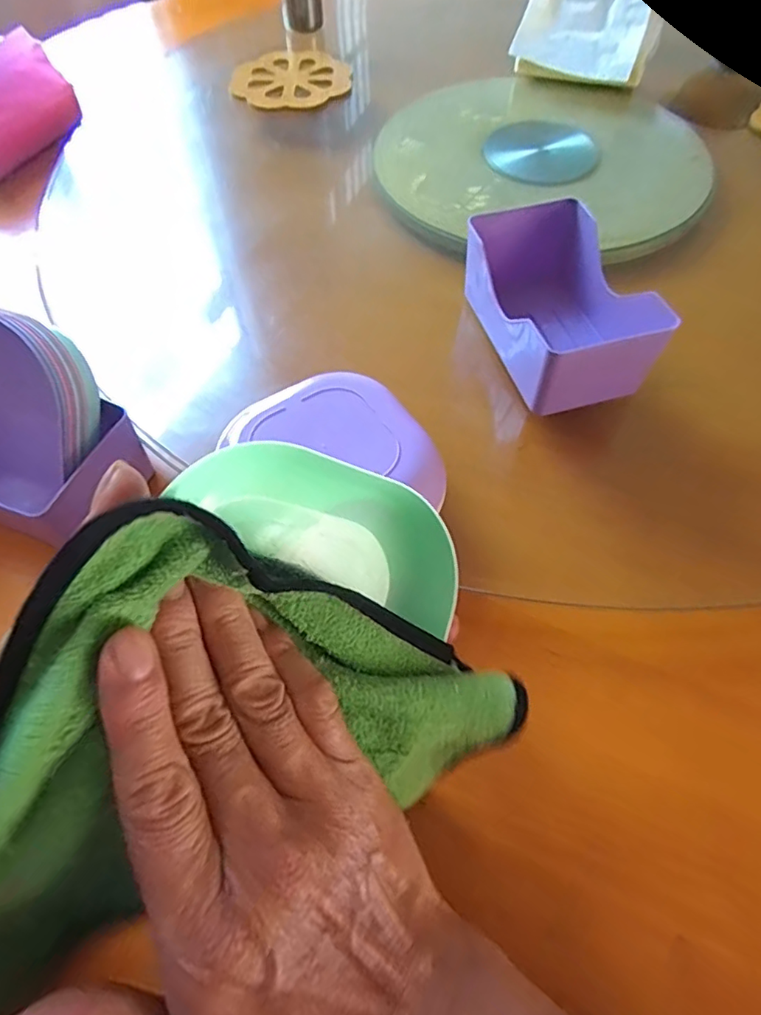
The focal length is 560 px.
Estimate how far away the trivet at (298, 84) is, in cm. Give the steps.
Endpoints: (229, 83), (352, 81)
Real size: about 14.2 cm
Size in the image = sqrt((352 - 229)^2 + (83 - 81)^2) = 123 px
Depth = focal length * real size / size in the image = 560 * 14.2 / 123 = 64.7 cm
